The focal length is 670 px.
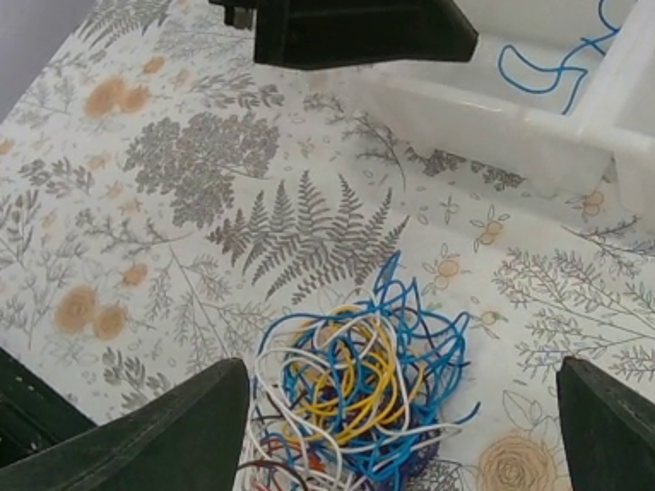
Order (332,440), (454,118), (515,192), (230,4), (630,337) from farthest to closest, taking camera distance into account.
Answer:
(515,192), (454,118), (630,337), (332,440), (230,4)

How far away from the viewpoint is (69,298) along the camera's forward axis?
0.544 meters

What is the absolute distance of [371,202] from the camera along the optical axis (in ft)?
1.480

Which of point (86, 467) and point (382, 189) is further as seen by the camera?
point (382, 189)

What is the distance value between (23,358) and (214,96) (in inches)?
10.04

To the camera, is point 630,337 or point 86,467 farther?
point 630,337

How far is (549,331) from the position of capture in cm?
35.4

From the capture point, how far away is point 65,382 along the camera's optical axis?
0.501 meters

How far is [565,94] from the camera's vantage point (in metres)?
0.418

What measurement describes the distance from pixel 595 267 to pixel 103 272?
36.7 cm

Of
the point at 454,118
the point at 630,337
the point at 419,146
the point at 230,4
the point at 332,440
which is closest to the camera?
the point at 230,4

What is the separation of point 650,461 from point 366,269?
341 millimetres

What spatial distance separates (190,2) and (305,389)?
0.459 meters

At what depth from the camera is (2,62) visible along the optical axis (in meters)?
0.751

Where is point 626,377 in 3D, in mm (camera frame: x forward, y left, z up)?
(323, -152, -67)

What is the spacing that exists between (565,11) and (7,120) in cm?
55.2

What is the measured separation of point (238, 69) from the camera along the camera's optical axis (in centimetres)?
58.3

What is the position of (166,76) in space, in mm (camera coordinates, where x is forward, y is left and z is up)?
(626, 140, 149)

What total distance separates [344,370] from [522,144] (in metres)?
0.149

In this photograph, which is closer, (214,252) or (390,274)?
(390,274)

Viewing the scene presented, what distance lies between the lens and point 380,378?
0.319m

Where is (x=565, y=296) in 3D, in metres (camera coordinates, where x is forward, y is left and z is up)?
(0.359, -0.132, -0.028)

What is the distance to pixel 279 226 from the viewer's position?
1.570 feet
